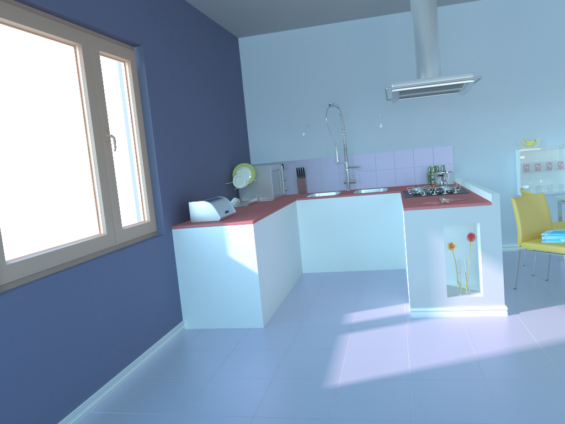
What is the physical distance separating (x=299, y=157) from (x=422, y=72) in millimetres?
1783

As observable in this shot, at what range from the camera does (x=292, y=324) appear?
3422 mm

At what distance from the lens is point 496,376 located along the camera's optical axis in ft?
7.84

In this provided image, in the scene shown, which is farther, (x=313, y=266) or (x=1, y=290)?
(x=313, y=266)

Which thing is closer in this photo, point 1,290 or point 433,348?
point 1,290

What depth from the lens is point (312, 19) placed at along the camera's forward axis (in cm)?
489

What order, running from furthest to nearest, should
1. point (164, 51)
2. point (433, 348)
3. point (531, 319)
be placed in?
point (164, 51) > point (531, 319) > point (433, 348)

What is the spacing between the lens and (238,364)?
9.30 feet

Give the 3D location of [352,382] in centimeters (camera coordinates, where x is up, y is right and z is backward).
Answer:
(-86, 35, -248)

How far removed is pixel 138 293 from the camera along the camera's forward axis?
9.72 ft

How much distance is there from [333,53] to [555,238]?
2863 mm

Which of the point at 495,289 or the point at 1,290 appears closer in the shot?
the point at 1,290

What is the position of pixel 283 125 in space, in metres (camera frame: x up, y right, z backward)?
(0.95, 0.02, -5.36)

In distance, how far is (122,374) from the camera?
272 centimetres

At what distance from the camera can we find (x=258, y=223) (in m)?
3.46

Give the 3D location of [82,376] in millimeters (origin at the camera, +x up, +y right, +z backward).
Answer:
(-809, -983, -2405)

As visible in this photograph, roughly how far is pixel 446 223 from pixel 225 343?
1.64m

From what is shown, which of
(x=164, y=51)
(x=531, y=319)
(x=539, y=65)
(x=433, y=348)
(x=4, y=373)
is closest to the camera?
(x=4, y=373)

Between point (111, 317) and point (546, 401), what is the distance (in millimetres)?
2170

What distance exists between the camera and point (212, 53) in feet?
14.8

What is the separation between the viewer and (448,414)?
6.88ft

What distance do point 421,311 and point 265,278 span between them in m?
1.11

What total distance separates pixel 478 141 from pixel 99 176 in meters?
3.77
